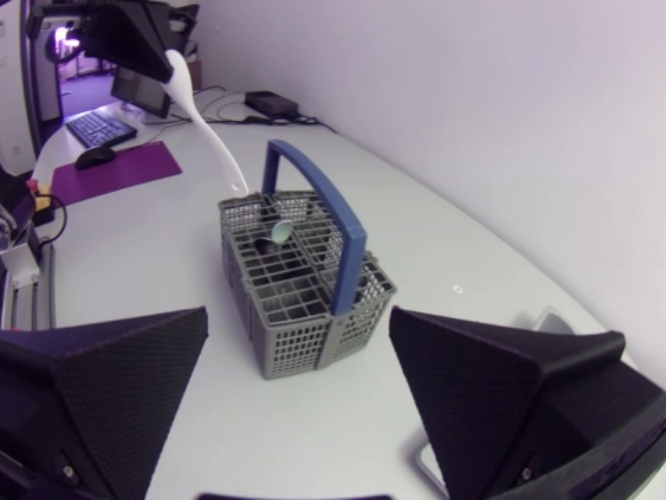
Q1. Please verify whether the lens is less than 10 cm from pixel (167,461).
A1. no

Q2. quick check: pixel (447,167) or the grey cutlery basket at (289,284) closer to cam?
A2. grey cutlery basket at (289,284)

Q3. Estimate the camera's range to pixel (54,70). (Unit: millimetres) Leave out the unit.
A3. 2358

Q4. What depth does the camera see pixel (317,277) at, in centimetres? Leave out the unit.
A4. 33

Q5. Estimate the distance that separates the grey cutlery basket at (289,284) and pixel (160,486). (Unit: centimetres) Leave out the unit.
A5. 26

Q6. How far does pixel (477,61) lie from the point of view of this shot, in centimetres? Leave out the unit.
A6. 59

